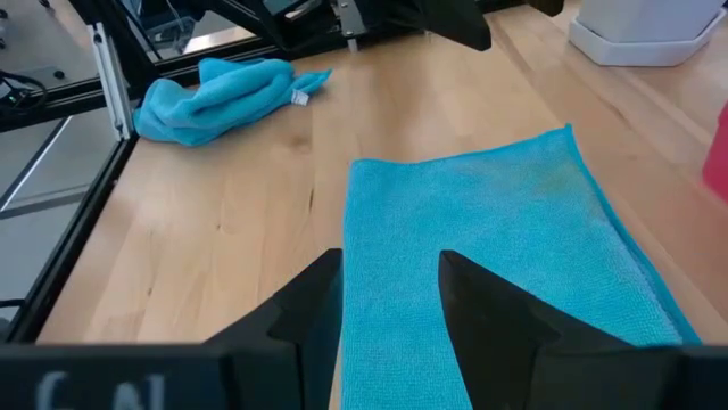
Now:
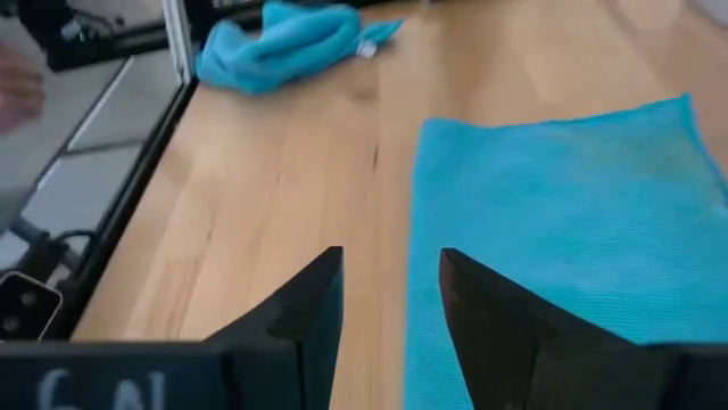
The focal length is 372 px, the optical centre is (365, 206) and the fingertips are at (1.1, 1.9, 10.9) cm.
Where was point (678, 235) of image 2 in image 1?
[570, 247]
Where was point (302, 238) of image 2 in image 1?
[242, 283]
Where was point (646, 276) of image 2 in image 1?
[547, 286]
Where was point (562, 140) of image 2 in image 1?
[473, 170]
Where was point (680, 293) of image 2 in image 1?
[575, 298]
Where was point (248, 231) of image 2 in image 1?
[189, 282]
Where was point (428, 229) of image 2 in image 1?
[362, 261]
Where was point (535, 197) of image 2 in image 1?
[453, 223]
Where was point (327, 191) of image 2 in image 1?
[265, 236]
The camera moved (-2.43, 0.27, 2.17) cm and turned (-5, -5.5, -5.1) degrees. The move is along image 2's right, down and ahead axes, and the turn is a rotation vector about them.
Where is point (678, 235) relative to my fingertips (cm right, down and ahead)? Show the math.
Match in image 1: (570, 247)
Lens distortion: small
Without the rotation = (570, 247) rotated by (5, 5.5, 5.1) degrees = (614, 236)
Shift in x = 614 - 678 = -64 px
Pixels from centre = 614 - 365 = 249 px
Depth = (focal length * move right - pixels from centre * move ahead) / shift = (372 * (-2.43) - 249 * 2.17) / (-64) = (-903.96 - 540.33) / (-64) = -1444.29 / (-64) = 22.6 cm
Right of the camera ~ 19.3 cm
Down from the camera ~ 1.8 cm
Offset = (right, down, depth) - fingertips = (19.3, 1.8, 22.6) - (1.1, 1.9, 10.9) = (18.2, -0.1, 11.7) cm
Is that point where the fingertips would close? no
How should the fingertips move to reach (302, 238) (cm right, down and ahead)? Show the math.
Match in image 1: (242, 283)
Lens distortion: small
Without the rotation = (242, 283) rotated by (5, 5.5, 5.1) degrees = (277, 239)
Shift in x = 277 - 302 = -25 px
Pixels from centre = 277 - 365 = -88 px
Depth = (focal length * move right - pixels from centre * move ahead) / shift = (372 * (-2.43) - (-88) * 2.17) / (-25) = (-903.96 - (-190.96)) / (-25) = -713 / (-25) = 28.5 cm
Right of the camera = (x - centre x) * depth / focal length = (302 - 365) * 28.5 / 372 = -4.8 cm
Down from the camera = (y - centre y) * depth / focal length = (238 - 206) * 28.5 / 372 = 2.5 cm
Offset = (right, down, depth) - fingertips = (-4.8, 2.5, 28.5) - (1.1, 1.9, 10.9) = (-5.9, 0.6, 17.6) cm
Is that point where the fingertips would close? no
